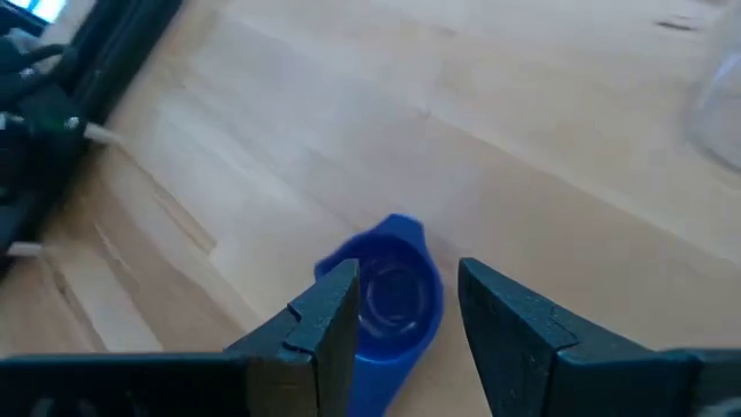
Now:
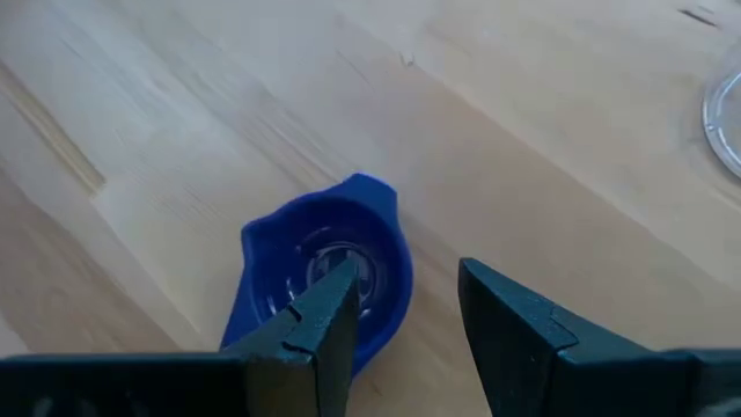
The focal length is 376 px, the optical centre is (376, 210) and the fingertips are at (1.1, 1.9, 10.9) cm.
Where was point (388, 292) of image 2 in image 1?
[427, 306]
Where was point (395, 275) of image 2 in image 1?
[431, 291]
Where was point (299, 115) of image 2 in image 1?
[347, 172]
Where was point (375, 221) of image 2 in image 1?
[410, 249]
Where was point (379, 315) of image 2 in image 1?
[422, 327]
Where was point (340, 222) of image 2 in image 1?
[386, 253]
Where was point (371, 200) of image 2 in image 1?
[403, 234]
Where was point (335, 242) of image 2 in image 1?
[384, 269]
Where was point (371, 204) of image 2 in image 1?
[404, 237]
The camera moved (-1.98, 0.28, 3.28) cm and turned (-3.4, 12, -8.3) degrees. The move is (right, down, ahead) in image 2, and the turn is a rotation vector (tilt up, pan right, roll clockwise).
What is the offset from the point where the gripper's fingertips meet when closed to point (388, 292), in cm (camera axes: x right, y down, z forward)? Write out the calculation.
Same point in image 1: (427, 306)
Lens distortion: small
Without the rotation = (427, 306) rotated by (3.4, -12, 8.3) degrees = (335, 283)
Disparity in x = 335 - 388 = -53 px
Pixels from centre = 335 - 376 = -41 px
Depth = (focal length * move right - pixels from centre * move ahead) / disparity = (376 * (-1.98) - (-41) * 3.28) / (-53) = (-744.48 - (-134.48)) / (-53) = -610 / (-53) = 11.5 cm
Right of the camera = (x - centre x) * depth / focal length = (388 - 376) * 11.5 / 376 = 0.4 cm
Down from the camera = (y - centre y) * depth / focal length = (292 - 210) * 11.5 / 376 = 2.5 cm
Offset = (right, down, depth) - fingertips = (0.4, 2.5, 11.5) - (1.1, 1.9, 10.9) = (-0.7, 0.6, 0.6) cm
Would the fingertips close on that exact spot? yes
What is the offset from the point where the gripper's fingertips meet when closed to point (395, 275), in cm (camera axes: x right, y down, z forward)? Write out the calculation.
Same point in image 1: (431, 291)
Lens distortion: small
Without the rotation = (431, 291) rotated by (3.4, -12, 8.3) degrees = (341, 269)
Disparity in x = 341 - 395 = -54 px
Pixels from centre = 341 - 376 = -35 px
Depth = (focal length * move right - pixels from centre * move ahead) / disparity = (376 * (-1.98) - (-35) * 3.28) / (-54) = (-744.48 - (-114.8)) / (-54) = -629.68 / (-54) = 11.7 cm
Right of the camera = (x - centre x) * depth / focal length = (395 - 376) * 11.7 / 376 = 0.6 cm
Down from the camera = (y - centre y) * depth / focal length = (275 - 210) * 11.7 / 376 = 2.0 cm
Offset = (right, down, depth) - fingertips = (0.6, 2.0, 11.7) - (1.1, 1.9, 10.9) = (-0.5, 0.1, 0.8) cm
Would the fingertips close on that exact spot? maybe
